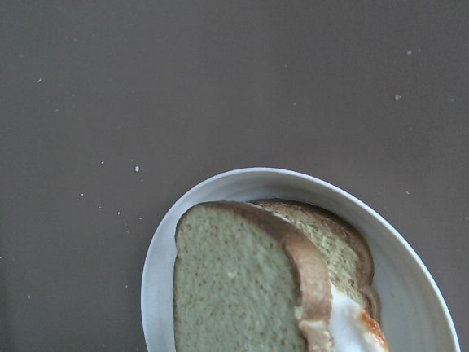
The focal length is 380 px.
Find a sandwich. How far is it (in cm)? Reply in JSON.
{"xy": [275, 297], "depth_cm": 12.5}
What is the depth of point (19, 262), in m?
0.397
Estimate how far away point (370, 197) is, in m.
0.206
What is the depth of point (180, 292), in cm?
17.3
